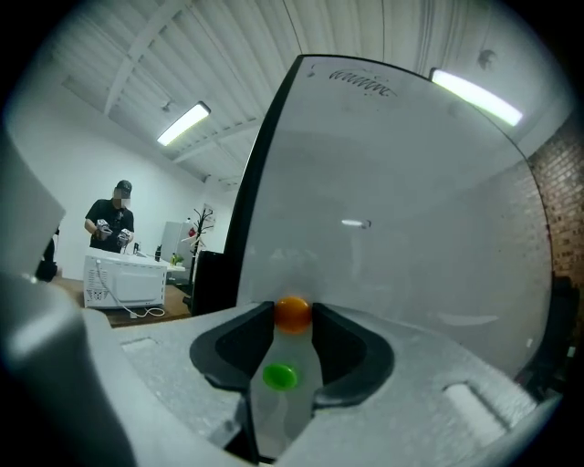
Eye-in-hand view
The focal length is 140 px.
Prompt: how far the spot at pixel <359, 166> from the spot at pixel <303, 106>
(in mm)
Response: 114 mm

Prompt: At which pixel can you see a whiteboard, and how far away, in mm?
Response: <392, 202>, 99 mm

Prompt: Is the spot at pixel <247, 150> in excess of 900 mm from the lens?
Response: yes

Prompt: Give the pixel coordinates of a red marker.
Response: I can't answer that: there isn't a red marker in the photo.

